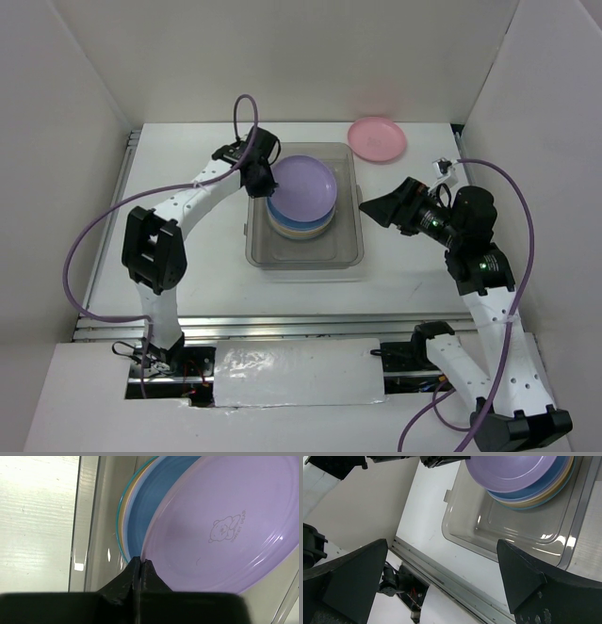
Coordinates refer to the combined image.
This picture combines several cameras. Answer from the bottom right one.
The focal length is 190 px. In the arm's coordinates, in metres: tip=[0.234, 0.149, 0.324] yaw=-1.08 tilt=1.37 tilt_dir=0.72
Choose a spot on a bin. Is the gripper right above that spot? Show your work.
Bin: at (508, 530)
Going straight down, the gripper lands at: (573, 575)
Gap right in the image ≈ -0.114 m
Gap up in the image ≈ 0.114 m
Image right, in the arm's axes = (cos(yaw), sin(yaw)) = (cos(-1.08), sin(-1.08)) = (0.471, -0.882)
Image up, in the arm's axes = (-sin(yaw), cos(yaw)) = (0.882, 0.471)
Move = gap right · image right + gap up · image up = -0.114 · (0.471, -0.882) + 0.114 · (0.882, 0.471) = (0.047, 0.154) m
Target = tip + move = (0.234, 0.149) + (0.047, 0.154) = (0.281, 0.303) m
Distance to move = √(0.047² + 0.154²) = 0.161 m
Lined up (within 0.02 m)? 0.161 ≥ 0.02, so no
